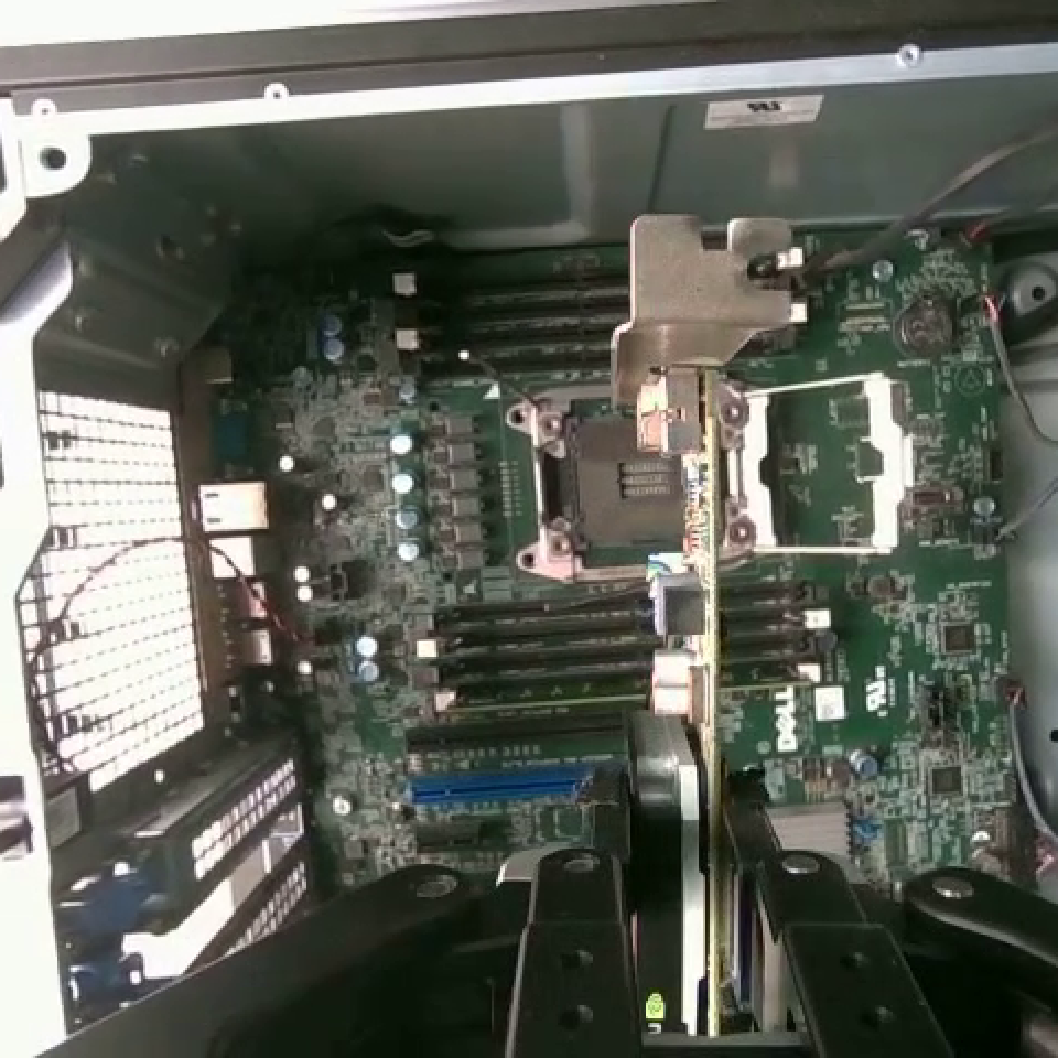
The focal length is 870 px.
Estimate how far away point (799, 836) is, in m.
0.345
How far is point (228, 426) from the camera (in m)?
0.331
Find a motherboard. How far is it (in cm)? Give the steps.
Position in the image: (483, 530)
Edge pixels: (269, 582), (1000, 553)
Size in pixels = sqrt((1000 - 269)**2 + (582 - 553)**2) = 732 px
Physical size ~ 28.9 cm
Distance from the camera = focal length * physical size / size in pixels = 870 * 28.9 / 732 = 34.3 cm
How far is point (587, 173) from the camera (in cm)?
26.7
